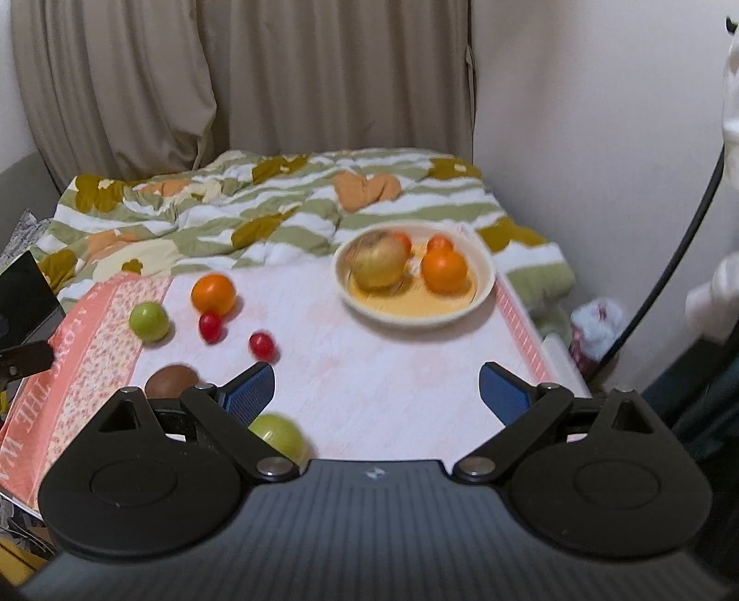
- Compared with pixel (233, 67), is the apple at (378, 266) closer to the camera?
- yes
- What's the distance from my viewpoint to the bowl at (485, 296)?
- approximately 36.8 cm
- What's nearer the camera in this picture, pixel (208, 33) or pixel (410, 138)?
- pixel (208, 33)
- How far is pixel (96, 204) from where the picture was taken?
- approximately 91.4 cm
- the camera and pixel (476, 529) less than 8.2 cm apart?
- yes
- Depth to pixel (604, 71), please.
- approximately 55.9 cm
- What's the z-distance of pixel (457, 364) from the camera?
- approximately 33.9 cm
